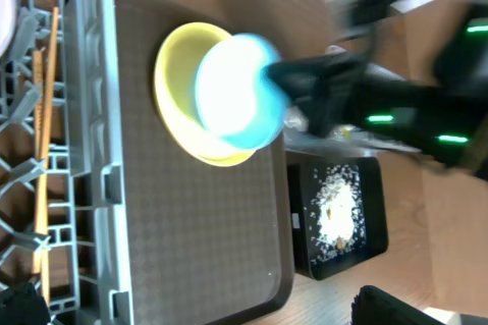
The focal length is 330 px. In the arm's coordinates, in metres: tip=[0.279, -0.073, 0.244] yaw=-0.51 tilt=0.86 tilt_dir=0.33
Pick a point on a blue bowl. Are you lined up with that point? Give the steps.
Blue bowl: pixel (237, 93)
Going straight down, the gripper lands at: (21, 253)
Error right in the image ≈ 0.206 m
Error up in the image ≈ 0.183 m
Image right, in the arm's axes = (cos(yaw), sin(yaw)) = (cos(-0.51), sin(-0.51)) = (0.873, -0.488)
Image up, in the arm's axes = (-sin(yaw), cos(yaw)) = (0.488, 0.873)
Move = error right × image right + error up × image up = 0.206 × (0.873, -0.488) + 0.183 × (0.488, 0.873) = (0.269, 0.059) m
Goal = tip + move = (0.279, -0.073) + (0.269, 0.059) = (0.548, -0.014) m
Distance to move = √(0.269² + 0.059²) = 0.275 m
Lined up (within 0.02 m)? 0.275 ≥ 0.02, so no
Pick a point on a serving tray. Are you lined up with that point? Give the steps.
Serving tray: pixel (195, 224)
Going straight down, the gripper lands at: (21, 253)
Error right in the image ≈ 0.192 m
Error up in the image ≈ 0.030 m
Image right, in the arm's axes = (cos(yaw), sin(yaw)) = (cos(-0.51), sin(-0.51)) = (0.873, -0.488)
Image up, in the arm's axes = (-sin(yaw), cos(yaw)) = (0.488, 0.873)
Move = error right × image right + error up × image up = 0.192 × (0.873, -0.488) + 0.030 × (0.488, 0.873) = (0.182, -0.068) m
Goal = tip + move = (0.279, -0.073) + (0.182, -0.068) = (0.461, -0.141) m
Distance to move = √(0.182² + (-0.068)²) = 0.194 m
Lined up (within 0.02 m)? 0.194 ≥ 0.02, so no
